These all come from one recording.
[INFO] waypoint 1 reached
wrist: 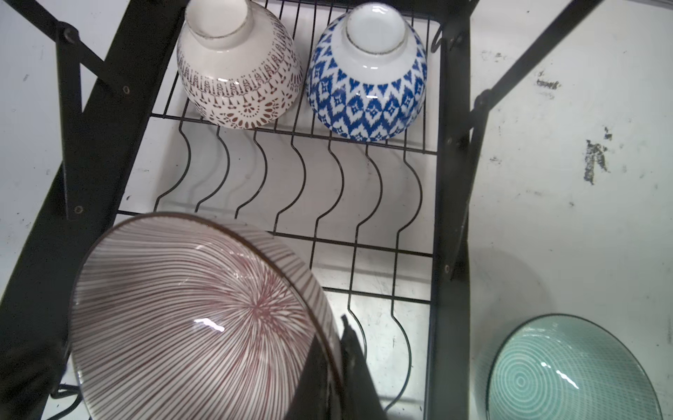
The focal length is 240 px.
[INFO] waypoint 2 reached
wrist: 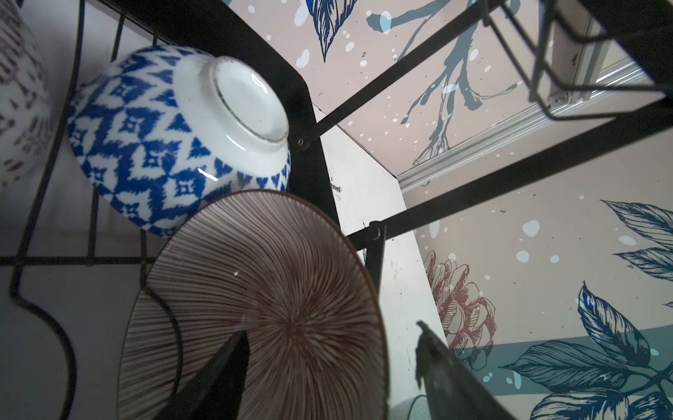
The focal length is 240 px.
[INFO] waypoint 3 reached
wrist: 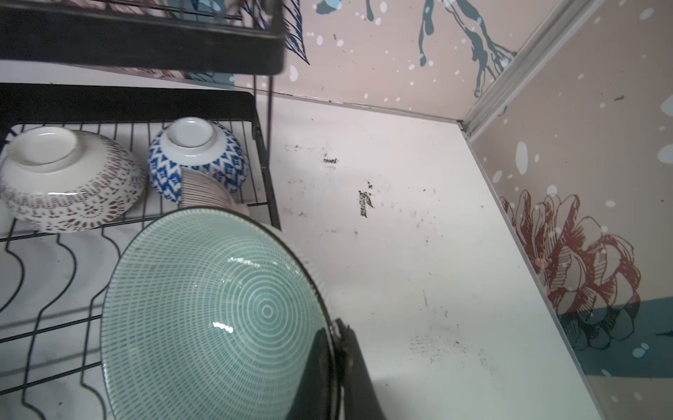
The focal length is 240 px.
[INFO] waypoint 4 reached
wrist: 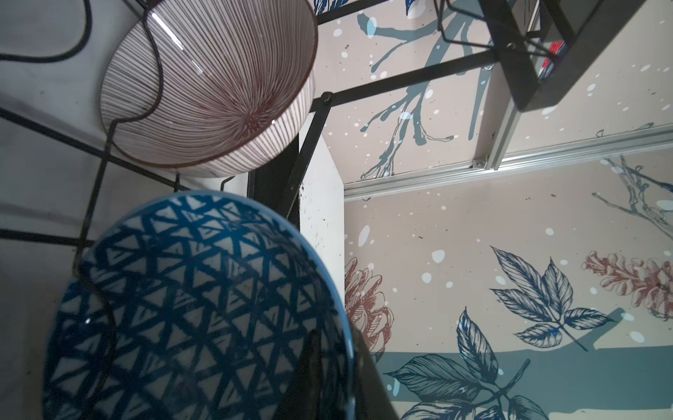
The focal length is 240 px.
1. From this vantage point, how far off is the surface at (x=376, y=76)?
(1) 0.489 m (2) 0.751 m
(1) 0.489 m
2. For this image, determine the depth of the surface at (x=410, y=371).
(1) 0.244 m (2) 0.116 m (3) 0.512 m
(3) 0.512 m
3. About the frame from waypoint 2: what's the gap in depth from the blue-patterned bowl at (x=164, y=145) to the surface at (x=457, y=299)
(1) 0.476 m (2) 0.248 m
(1) 0.476 m
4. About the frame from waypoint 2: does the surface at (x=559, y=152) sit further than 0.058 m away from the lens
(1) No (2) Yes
(2) Yes
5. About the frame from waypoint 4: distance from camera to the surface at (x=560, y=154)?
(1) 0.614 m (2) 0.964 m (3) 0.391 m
(1) 0.614 m
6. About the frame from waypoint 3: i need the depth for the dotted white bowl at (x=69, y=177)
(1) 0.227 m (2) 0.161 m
(1) 0.227 m
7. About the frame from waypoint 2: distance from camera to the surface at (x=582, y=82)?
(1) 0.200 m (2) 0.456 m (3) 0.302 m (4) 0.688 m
(2) 0.456 m
